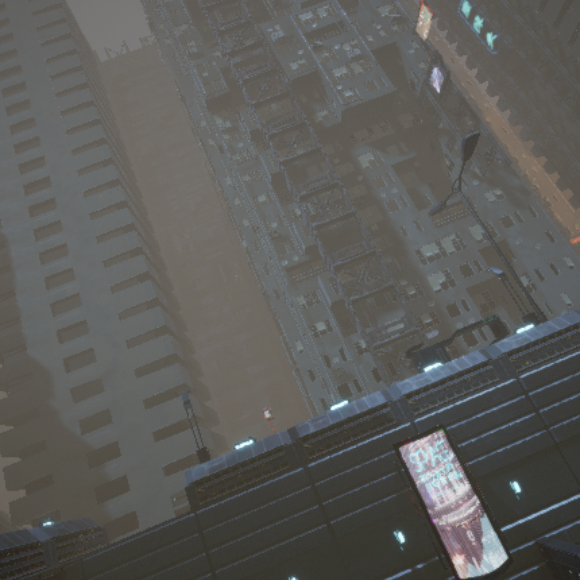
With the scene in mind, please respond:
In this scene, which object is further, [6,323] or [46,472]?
[6,323]

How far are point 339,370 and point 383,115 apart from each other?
28451 millimetres

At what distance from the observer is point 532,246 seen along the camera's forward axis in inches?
1635

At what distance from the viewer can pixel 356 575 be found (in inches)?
762

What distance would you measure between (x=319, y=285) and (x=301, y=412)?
30.8 m

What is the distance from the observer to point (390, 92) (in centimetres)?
4581

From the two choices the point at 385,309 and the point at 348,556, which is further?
the point at 385,309

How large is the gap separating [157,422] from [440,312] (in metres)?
26.9

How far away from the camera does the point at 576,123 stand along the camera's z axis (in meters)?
52.0

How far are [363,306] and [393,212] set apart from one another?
10.2 metres

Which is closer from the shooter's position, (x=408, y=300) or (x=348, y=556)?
(x=348, y=556)

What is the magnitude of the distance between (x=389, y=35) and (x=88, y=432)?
4997 centimetres

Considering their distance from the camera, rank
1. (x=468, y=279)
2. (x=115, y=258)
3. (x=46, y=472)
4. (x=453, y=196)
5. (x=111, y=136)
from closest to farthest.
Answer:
(x=46, y=472) → (x=468, y=279) → (x=115, y=258) → (x=453, y=196) → (x=111, y=136)

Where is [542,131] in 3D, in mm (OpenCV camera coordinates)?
(33667, -20794, 60942)

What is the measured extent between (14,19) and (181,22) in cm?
2226

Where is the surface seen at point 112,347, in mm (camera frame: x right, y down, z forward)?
(-16493, 5452, 39149)

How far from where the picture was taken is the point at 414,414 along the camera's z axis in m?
22.4

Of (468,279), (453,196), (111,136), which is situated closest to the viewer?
(468,279)

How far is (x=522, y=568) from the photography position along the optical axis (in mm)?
19156

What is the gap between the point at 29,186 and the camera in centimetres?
4753

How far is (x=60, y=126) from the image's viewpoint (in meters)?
50.2

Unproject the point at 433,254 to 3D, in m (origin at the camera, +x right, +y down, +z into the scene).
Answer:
(13.50, -3.16, 41.72)

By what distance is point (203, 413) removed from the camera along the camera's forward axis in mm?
40006
